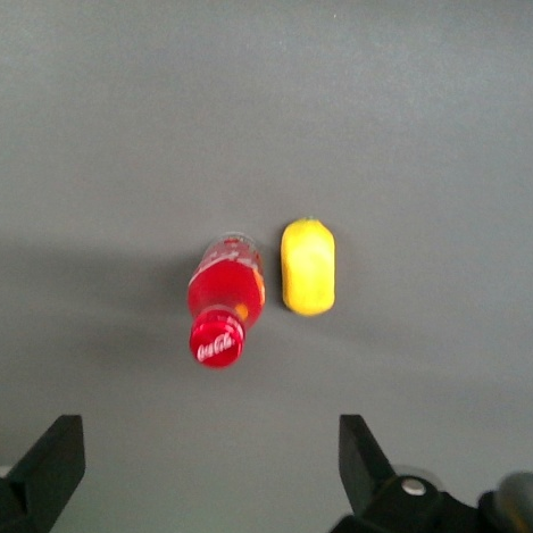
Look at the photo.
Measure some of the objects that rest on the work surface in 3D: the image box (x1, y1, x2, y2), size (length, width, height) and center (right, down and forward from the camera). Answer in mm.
- red Coca-Cola bottle: [188, 233, 265, 367], [46, 39, 185], [-26, 7, 304] mm
- yellow capsule-shaped object: [281, 218, 335, 316], [77, 43, 45], [32, -2, 377] mm

